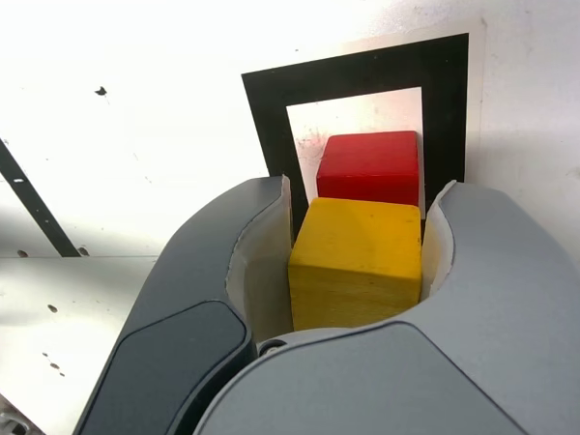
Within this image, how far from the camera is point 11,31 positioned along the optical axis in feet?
0.624

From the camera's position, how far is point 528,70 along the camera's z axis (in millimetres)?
150

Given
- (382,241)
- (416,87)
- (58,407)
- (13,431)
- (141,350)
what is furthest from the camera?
(13,431)

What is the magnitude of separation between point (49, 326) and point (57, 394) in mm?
164

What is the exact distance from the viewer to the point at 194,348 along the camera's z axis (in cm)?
6.7

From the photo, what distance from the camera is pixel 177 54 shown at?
17.8cm

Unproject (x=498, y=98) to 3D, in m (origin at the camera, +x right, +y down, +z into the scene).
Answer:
(0.088, -0.050, 0.158)

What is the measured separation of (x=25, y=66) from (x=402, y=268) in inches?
8.67

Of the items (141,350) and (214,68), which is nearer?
(141,350)

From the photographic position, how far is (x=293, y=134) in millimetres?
189

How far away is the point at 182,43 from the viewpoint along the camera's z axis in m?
0.174

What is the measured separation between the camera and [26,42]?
0.628 feet

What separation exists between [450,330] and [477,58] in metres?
0.132

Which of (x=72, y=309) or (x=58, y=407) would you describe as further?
(x=58, y=407)

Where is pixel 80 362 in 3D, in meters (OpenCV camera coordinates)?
(-0.223, 0.155, 0.398)

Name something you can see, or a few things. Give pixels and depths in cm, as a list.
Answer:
- red cube [368, 165]: 15.3 cm
- yellow cube [356, 263]: 10.9 cm

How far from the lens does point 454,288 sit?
0.226 feet
